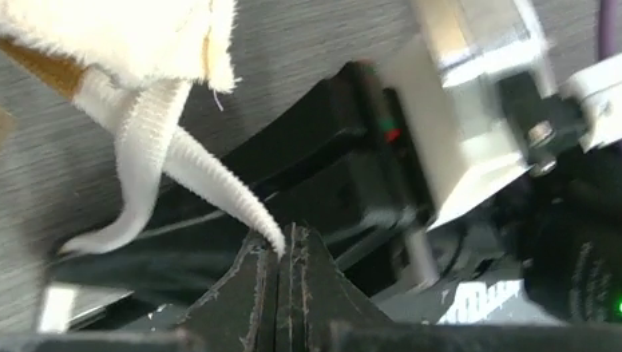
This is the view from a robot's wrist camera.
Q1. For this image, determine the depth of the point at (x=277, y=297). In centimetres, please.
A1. 9 centimetres

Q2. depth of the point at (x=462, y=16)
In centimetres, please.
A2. 14 centimetres

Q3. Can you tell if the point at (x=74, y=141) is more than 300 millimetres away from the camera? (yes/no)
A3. no

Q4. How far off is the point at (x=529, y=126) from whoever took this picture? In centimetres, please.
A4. 15 centimetres

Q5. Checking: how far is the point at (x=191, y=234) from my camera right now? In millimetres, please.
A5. 193 millimetres

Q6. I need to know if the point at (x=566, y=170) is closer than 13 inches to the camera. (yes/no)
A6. yes

